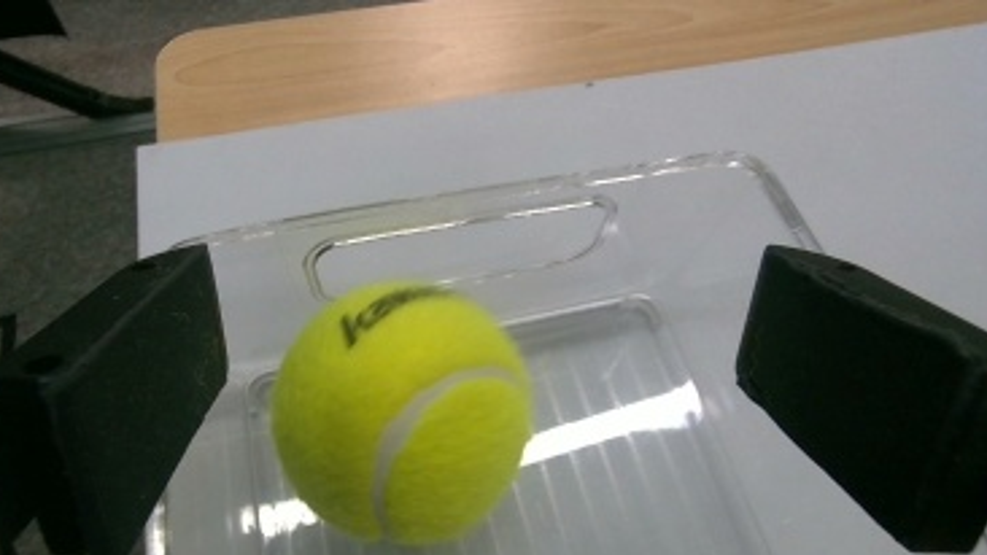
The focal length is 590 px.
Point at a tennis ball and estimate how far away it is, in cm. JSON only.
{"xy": [403, 394], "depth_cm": 12.8}
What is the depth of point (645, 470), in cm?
19.0
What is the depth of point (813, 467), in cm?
19.3
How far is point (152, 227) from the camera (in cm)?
22.9
